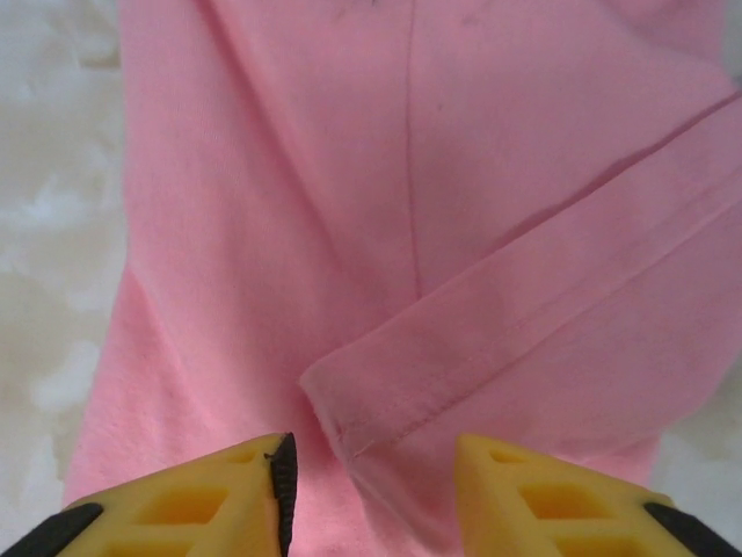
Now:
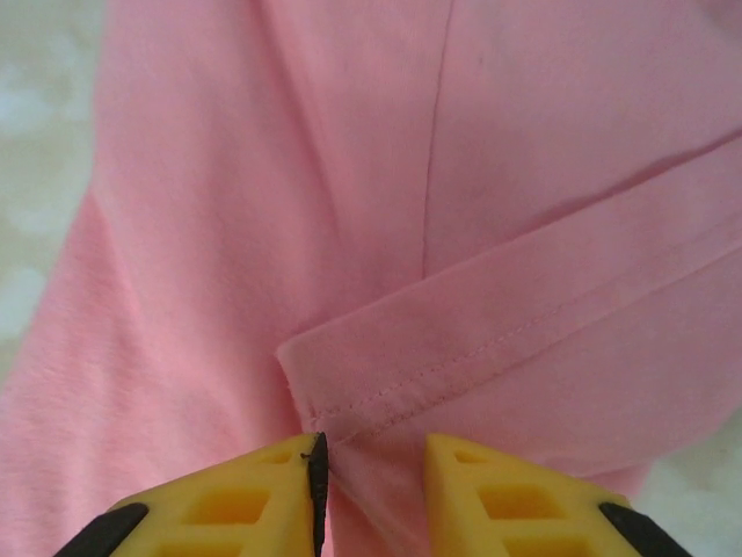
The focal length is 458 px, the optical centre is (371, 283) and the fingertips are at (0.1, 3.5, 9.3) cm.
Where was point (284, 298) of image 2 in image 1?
[302, 335]
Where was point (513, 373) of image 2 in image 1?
[509, 371]
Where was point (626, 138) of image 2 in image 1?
[580, 150]
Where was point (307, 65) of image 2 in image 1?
[293, 134]
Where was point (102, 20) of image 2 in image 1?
[123, 125]
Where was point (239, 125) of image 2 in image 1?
[243, 194]
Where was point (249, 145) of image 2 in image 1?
[253, 209]
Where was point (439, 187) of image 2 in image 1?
[422, 219]
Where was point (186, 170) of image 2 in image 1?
[204, 238]
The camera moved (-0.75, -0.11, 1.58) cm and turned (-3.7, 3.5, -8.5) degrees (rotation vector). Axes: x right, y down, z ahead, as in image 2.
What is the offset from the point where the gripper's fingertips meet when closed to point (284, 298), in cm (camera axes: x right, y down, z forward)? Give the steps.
Match in image 1: (302, 335)
Lens distortion: small
With the camera's turn undone = (302, 335) rotated by (3.7, -3.5, 8.5) degrees = (269, 293)
Parallax in x = 269 - 284 = -15 px
Pixels from centre = 269 - 371 = -102 px
Depth = (focal length * move right - pixels from centre * move ahead) / parallax = (458 * (-0.75) - (-102) * 1.58) / (-15) = (-343.5 - (-161.16)) / (-15) = -182.34 / (-15) = 12.2 cm
Right of the camera = (x - centre x) * depth / focal length = (284 - 371) * 12.2 / 458 = -2.3 cm
Down from the camera = (y - centre y) * depth / focal length = (298 - 283) * 12.2 / 458 = 0.4 cm
From the fingertips = (right, down, depth) - fingertips = (-2.3, 0.4, 12.2) - (0.1, 3.5, 9.3) = (-2.4, -3.1, 2.9) cm
Between the fingers? no
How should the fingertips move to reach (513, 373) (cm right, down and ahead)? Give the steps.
Match in image 1: (509, 371)
Lens distortion: small
With the camera's turn undone = (509, 371) rotated by (3.7, -3.5, 8.5) degrees = (466, 356)
Parallax in x = 466 - 513 = -47 px
Pixels from centre = 466 - 371 = 95 px
Depth = (focal length * move right - pixels from centre * move ahead) / parallax = (458 * (-0.75) - 95 * 1.58) / (-47) = (-343.5 - 150.1) / (-47) = -493.6 / (-47) = 10.5 cm
Right of the camera = (x - centre x) * depth / focal length = (513 - 371) * 10.5 / 458 = 3.3 cm
Down from the camera = (y - centre y) * depth / focal length = (373 - 283) * 10.5 / 458 = 2.1 cm
From the fingertips = (right, down, depth) - fingertips = (3.3, 2.1, 10.5) - (0.1, 3.5, 9.3) = (3.2, -1.4, 1.2) cm
Between the fingers? no
